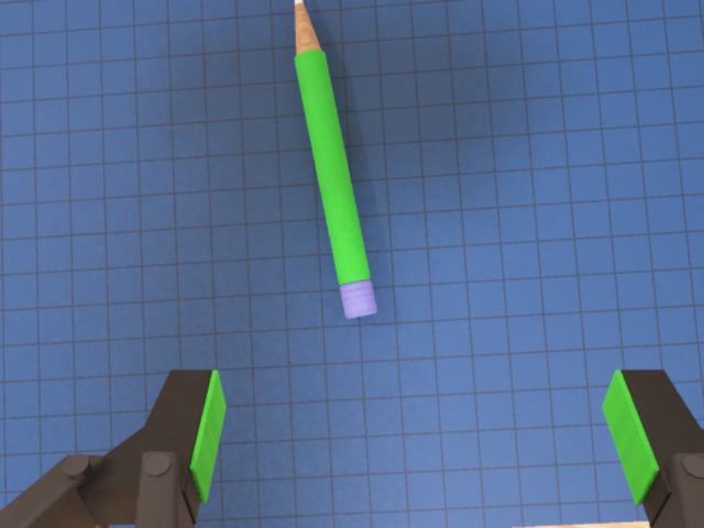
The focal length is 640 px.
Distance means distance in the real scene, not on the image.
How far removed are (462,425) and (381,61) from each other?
0.160 m

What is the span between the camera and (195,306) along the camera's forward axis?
27.7cm

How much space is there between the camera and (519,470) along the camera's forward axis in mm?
265

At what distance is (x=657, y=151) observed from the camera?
0.896 feet

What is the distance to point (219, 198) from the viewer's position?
0.280 meters

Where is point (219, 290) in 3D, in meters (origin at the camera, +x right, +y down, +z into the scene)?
(-0.057, 0.012, 0.277)

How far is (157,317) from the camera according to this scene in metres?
0.277

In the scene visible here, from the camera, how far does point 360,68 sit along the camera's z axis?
0.282 metres

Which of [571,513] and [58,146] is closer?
[571,513]

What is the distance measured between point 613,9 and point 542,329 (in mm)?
142

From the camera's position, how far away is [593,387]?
0.266m

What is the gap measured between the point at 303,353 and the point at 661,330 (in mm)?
150

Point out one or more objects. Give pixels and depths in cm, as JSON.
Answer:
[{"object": "marker", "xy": [332, 171], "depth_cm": 26.5}]

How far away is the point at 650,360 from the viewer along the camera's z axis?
0.266m

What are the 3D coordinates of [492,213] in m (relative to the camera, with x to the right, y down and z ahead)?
(0.060, -0.021, 0.274)

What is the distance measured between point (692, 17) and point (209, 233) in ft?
0.750
